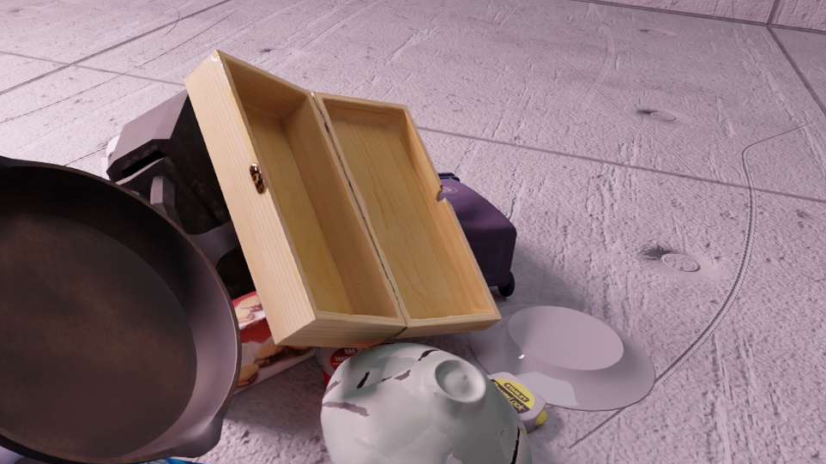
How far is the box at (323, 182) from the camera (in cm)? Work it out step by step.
Edges: (219, 50), (331, 347)
Physical size ≈ 27.8 cm
Size in pixels = √((331 − 219)² + (347 − 50)²) = 317 px
Focal length ≈ 790 px
Depth = focal length × physical size / size in pixels = 790 × 27.8 / 317 = 69.3 cm
